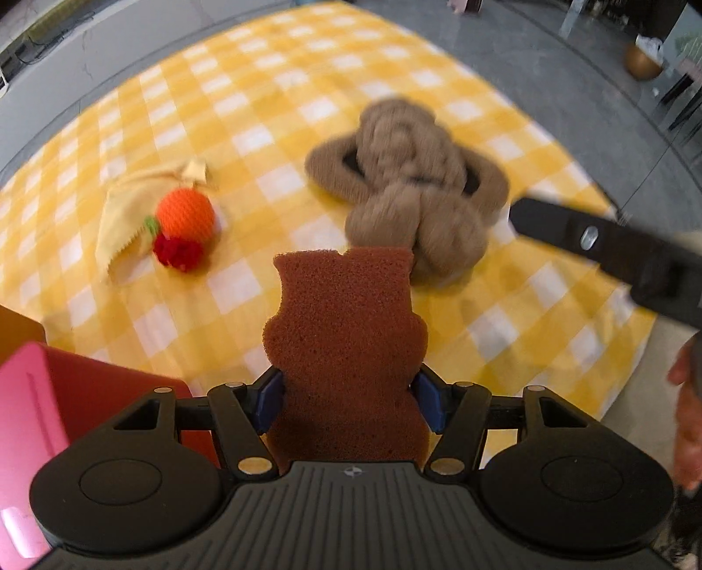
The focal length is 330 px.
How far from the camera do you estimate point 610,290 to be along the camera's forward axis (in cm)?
18.9

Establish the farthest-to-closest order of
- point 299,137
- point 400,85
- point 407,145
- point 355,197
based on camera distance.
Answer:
point 400,85 → point 299,137 → point 355,197 → point 407,145

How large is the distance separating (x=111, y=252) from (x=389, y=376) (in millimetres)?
188

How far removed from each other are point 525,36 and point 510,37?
14.4 cm

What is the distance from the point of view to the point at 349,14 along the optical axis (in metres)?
0.30

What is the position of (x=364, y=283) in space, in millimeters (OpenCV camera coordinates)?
(5, -3, 121)

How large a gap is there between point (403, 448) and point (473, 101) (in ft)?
0.92

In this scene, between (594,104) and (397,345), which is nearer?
(397,345)

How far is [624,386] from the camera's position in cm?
16.8

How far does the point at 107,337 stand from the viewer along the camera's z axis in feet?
0.55

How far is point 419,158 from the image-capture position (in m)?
0.16

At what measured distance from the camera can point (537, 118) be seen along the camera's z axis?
0.78m

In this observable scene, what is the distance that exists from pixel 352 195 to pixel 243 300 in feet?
0.29

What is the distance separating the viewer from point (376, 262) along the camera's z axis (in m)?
0.12

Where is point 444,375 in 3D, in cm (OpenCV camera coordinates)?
(5.0, 4.5, 17.0)

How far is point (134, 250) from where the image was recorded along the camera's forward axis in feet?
0.61

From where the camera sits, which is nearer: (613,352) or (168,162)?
(613,352)
